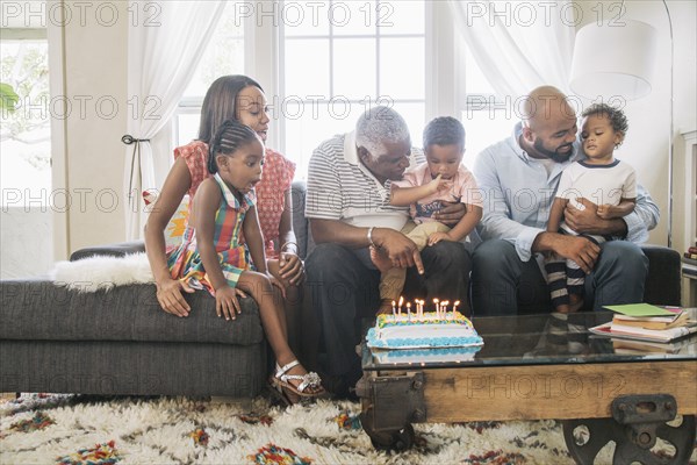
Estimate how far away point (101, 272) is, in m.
1.948
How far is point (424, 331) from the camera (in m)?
1.432
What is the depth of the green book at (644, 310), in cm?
154.0
